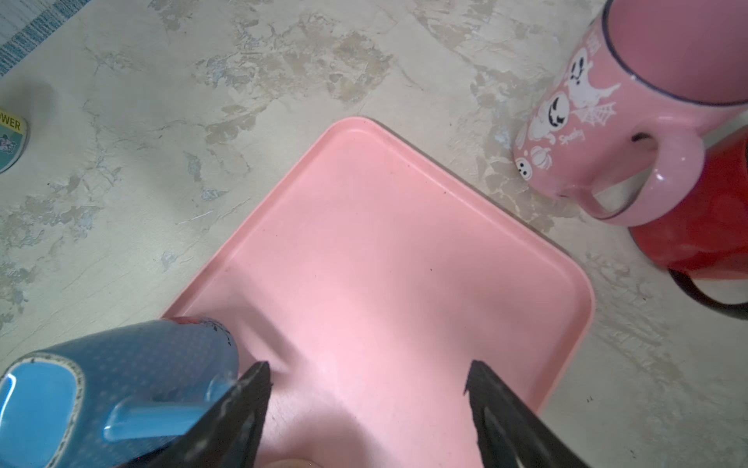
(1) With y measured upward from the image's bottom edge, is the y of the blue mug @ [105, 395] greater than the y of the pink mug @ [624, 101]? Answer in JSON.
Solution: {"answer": "no"}
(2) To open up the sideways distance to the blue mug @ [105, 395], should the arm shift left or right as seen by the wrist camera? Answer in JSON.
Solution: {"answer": "right"}
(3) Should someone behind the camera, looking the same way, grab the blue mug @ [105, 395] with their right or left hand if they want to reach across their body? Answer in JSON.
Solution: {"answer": "right"}
